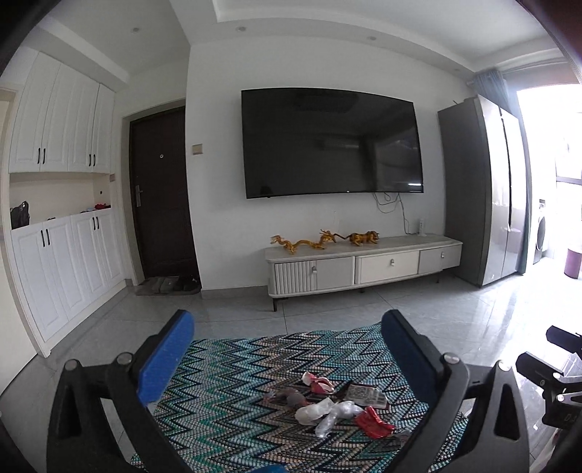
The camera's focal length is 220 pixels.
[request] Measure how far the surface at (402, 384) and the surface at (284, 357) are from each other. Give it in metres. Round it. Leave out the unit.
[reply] 0.3
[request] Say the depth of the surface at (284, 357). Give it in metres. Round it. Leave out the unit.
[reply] 0.5
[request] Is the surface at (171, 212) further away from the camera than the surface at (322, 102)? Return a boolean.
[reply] True
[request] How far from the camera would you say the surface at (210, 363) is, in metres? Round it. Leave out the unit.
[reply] 0.5
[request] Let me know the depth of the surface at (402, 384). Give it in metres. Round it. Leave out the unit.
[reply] 0.4
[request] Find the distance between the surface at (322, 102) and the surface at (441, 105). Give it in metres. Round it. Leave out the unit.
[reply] 1.4
